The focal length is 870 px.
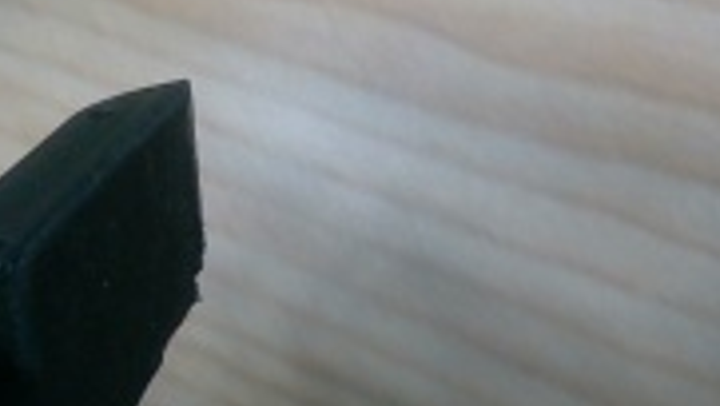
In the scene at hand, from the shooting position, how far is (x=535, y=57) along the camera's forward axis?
0.432 feet

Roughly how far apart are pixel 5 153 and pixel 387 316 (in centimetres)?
6.8

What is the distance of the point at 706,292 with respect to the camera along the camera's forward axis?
111mm

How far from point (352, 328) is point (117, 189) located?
0.048 meters

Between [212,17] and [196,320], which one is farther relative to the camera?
[212,17]

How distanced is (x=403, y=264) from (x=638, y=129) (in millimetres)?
39

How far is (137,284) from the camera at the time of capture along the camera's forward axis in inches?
3.30

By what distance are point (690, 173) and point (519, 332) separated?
1.32 inches

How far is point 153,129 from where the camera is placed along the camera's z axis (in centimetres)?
8.5

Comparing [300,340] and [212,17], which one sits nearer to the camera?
[300,340]

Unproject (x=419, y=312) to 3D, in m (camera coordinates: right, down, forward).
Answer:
(0.008, 0.014, 0.118)

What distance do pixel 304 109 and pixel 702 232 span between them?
0.202 feet

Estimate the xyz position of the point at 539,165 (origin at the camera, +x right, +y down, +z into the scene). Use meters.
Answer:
(0.026, -0.006, 0.124)

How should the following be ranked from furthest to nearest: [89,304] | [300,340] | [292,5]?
[292,5] → [300,340] → [89,304]

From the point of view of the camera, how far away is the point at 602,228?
11.8 cm

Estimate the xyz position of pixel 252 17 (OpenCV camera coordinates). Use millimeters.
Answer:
(-18, -31, 145)

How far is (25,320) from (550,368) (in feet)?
0.220

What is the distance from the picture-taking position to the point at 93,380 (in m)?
0.077

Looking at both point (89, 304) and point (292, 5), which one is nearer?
point (89, 304)

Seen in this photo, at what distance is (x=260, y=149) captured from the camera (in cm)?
13.3

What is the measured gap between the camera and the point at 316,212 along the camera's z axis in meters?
0.127

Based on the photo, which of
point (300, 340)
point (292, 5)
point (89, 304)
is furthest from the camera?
point (292, 5)

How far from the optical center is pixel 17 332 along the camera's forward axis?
67mm
